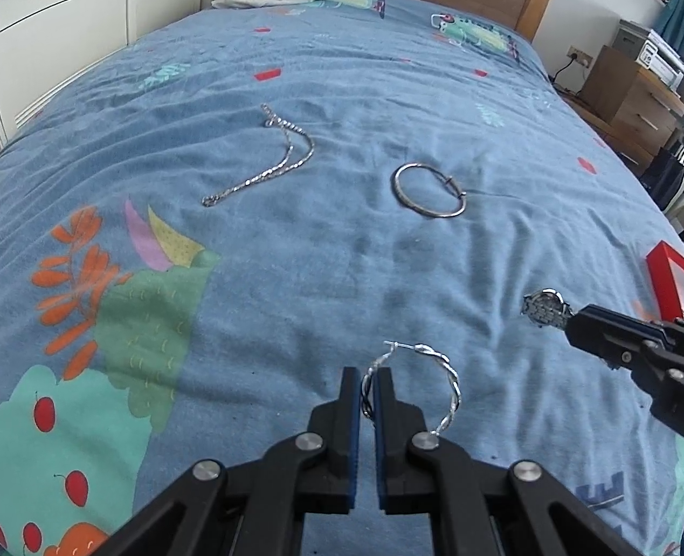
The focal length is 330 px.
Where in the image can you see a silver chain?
(290, 156)

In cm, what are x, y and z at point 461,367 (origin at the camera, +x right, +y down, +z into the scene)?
(7.3, 5.5, 19.1)

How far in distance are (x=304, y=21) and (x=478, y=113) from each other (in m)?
0.63

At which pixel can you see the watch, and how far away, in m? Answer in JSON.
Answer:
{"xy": [544, 307], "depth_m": 0.160}

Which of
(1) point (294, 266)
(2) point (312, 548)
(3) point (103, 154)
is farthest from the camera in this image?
(3) point (103, 154)

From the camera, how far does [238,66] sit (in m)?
0.41

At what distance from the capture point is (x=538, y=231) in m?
0.27

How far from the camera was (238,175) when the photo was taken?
0.844ft

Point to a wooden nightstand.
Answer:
(636, 99)

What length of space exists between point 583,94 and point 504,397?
2.11m

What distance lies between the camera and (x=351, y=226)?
0.797 feet

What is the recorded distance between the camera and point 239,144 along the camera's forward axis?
282 millimetres

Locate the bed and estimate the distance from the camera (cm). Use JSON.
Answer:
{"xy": [317, 261], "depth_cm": 22.1}

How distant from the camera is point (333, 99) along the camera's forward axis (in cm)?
35.9

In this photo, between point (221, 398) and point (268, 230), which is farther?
point (268, 230)

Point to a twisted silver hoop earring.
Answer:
(447, 379)

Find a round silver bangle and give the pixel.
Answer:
(428, 191)

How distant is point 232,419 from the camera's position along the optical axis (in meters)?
0.16

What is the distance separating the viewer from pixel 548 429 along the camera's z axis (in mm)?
166

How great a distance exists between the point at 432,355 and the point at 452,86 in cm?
52.3

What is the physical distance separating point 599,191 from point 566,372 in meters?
0.36

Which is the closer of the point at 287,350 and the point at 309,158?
the point at 287,350

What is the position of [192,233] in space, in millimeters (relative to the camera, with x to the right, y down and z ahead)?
(-107, -32, 220)
